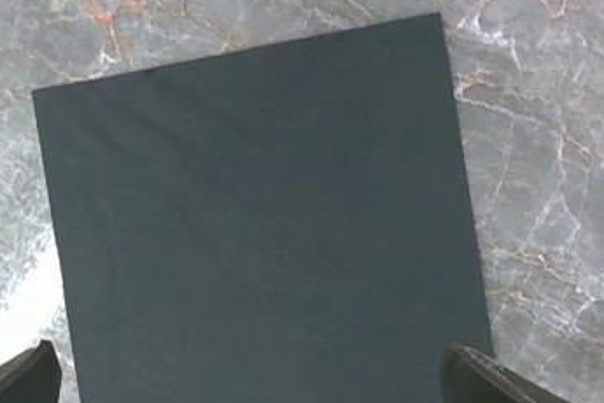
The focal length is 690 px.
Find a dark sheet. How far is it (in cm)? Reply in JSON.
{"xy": [263, 205], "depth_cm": 32.8}
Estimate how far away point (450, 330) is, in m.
0.32
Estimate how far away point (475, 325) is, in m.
0.32
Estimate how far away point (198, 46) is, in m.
0.33
